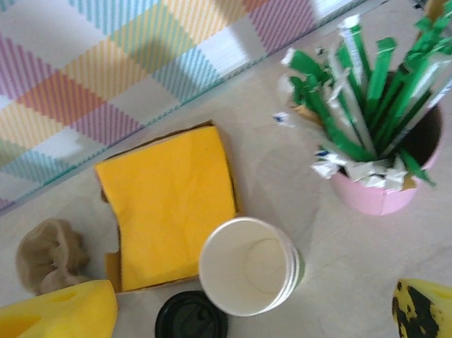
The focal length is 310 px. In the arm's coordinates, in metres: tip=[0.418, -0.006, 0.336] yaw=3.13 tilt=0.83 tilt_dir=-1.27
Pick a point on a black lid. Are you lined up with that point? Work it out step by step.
Black lid: at (191, 325)
Spot straight below the gripper: (337, 285)
Offset right in the picture ≈ -0.188 m
Offset up in the picture ≈ -0.048 m
Picture right, in the arm's axes = (cos(yaw), sin(yaw)) = (cos(3.13), sin(3.13)) = (-1.000, 0.012)
Picture up, in the arm's axes = (-sin(yaw), cos(yaw)) = (-0.012, -1.000)
Move = offset right × picture right + offset up × picture up = -0.188 × (-1.000, 0.012) + (-0.048) × (-0.012, -1.000) = (0.189, 0.046) m
New position = tip + move = (0.418, -0.006) + (0.189, 0.046) = (0.607, 0.040) m
Length of the move = √(0.189² + 0.046²) = 0.195 m
Lined up (within 0.02 m)? 0.195 ≥ 0.02, so no
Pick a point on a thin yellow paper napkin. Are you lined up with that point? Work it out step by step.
Thin yellow paper napkin: at (168, 188)
Spot straight below the gripper: (337, 285)
Offset right in the picture ≈ -0.227 m
Offset up in the picture ≈ 0.139 m
Picture right, in the arm's axes = (cos(yaw), sin(yaw)) = (cos(3.13), sin(3.13)) = (-1.000, 0.012)
Picture up, in the arm's axes = (-sin(yaw), cos(yaw)) = (-0.012, -1.000)
Move = offset right × picture right + offset up × picture up = -0.227 × (-1.000, 0.012) + 0.139 × (-0.012, -1.000) = (0.225, -0.142) m
New position = tip + move = (0.418, -0.006) + (0.225, -0.142) = (0.643, -0.148) m
Length of the move = √(0.225² + (-0.142)²) = 0.266 m
Lined up (within 0.02 m)? 0.266 ≥ 0.02, so no
